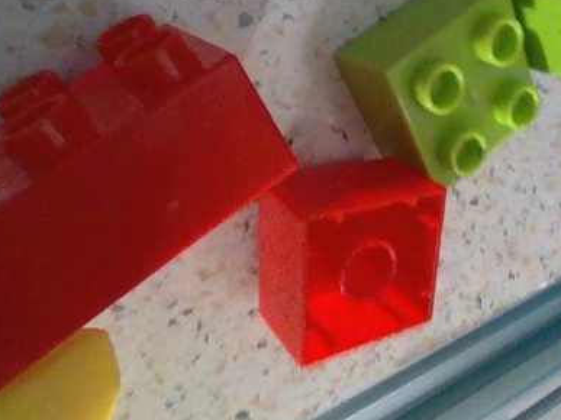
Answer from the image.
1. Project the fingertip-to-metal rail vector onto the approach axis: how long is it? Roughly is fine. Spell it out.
three inches
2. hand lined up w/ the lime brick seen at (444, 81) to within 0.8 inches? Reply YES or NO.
NO
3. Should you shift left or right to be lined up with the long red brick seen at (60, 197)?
left
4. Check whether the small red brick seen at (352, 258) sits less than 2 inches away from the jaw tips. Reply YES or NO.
YES
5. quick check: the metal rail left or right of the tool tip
right
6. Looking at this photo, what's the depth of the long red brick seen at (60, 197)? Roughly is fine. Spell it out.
three inches
